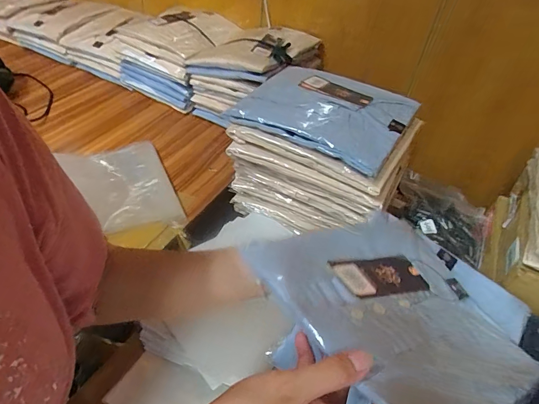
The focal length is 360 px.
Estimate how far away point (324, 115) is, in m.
0.566
